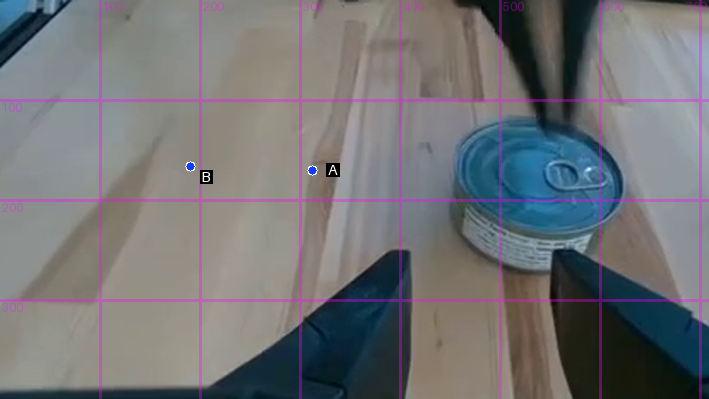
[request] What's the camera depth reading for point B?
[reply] 32.0 centimeters
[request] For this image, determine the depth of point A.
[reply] 31.7 centimeters
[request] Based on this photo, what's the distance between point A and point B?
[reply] 6.6 centimeters
